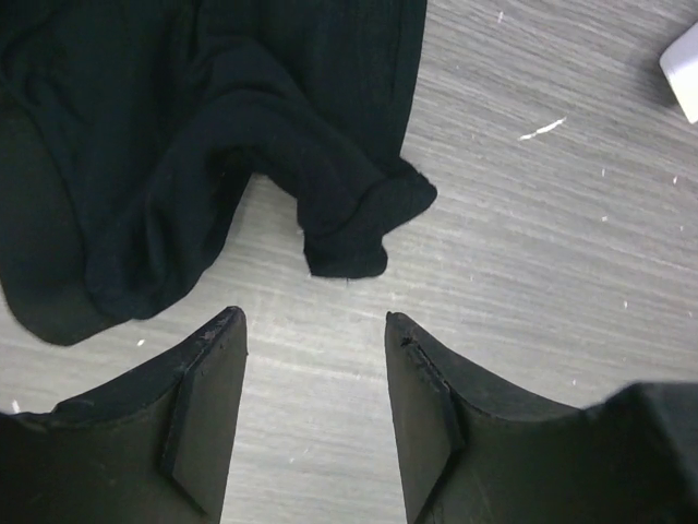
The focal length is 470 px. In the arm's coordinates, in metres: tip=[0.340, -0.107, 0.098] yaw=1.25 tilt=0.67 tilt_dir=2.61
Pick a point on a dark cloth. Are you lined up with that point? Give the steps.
Dark cloth: pixel (178, 95)
Going straight down, the gripper lands at: (288, 264)
Offset right in the image ≈ -0.046 m
Offset up in the image ≈ 0.074 m
Image right, in the arm's axes = (cos(yaw), sin(yaw)) = (cos(1.25), sin(1.25)) = (0.315, 0.949)
Image up, in the arm's axes = (-sin(yaw), cos(yaw)) = (-0.949, 0.315)
Move = offset right × image right + offset up × image up = -0.046 × (0.315, 0.949) + 0.074 × (-0.949, 0.315) = (-0.085, -0.020) m
Target = tip + move = (0.340, -0.107) + (-0.085, -0.020) = (0.255, -0.127) m
Length of the move = √((-0.085)² + (-0.020)²) = 0.087 m
Lined up (within 0.02 m)? 0.087 ≥ 0.02, so no
